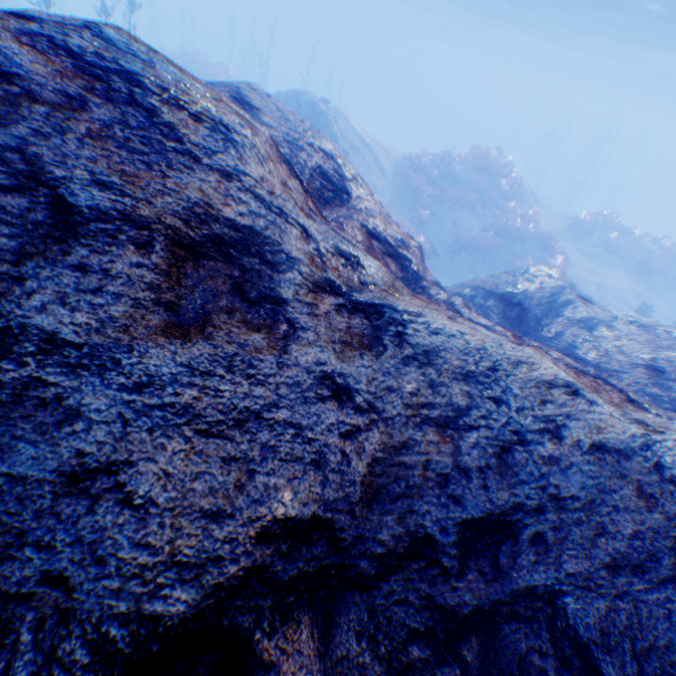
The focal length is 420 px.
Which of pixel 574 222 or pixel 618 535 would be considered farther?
pixel 574 222

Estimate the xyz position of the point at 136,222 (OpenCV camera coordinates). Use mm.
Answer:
(-990, -563, 2085)

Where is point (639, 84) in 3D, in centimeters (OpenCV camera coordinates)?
(3164, -2659, 4598)

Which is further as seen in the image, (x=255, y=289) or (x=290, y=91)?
(x=290, y=91)

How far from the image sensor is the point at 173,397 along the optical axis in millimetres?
1852

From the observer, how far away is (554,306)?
328 inches

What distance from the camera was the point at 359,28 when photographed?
71.0 meters

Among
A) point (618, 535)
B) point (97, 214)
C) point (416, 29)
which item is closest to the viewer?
point (97, 214)

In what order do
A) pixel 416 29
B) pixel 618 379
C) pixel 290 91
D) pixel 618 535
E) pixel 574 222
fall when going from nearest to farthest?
pixel 618 535, pixel 618 379, pixel 290 91, pixel 574 222, pixel 416 29

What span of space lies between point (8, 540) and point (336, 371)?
161 centimetres

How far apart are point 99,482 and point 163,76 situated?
2551mm

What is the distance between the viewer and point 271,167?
3.20 meters

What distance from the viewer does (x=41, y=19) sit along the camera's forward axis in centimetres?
261

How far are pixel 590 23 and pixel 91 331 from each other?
39.2 m

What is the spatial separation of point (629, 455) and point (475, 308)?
5.03 meters

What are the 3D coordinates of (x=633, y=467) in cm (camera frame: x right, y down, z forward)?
(189, 84, 273)

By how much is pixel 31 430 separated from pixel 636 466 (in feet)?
10.9

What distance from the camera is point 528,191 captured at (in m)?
24.4

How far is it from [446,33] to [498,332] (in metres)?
59.1

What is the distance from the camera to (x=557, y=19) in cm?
3094

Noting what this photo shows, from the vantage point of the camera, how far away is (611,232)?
24131mm

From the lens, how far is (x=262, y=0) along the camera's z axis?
72.8 m

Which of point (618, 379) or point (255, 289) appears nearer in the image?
point (255, 289)
